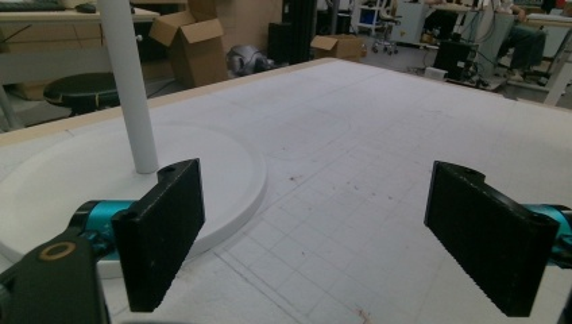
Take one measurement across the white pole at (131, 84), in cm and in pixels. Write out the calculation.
True span ≈ 1.7 cm
Opposite edges: (118, 88), (141, 82)
Span in the image = sqrt((141 - 118)^2 + (88 - 82)^2) = 24 px
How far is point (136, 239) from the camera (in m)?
0.065
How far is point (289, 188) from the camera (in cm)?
26.4
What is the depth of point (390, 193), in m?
0.266
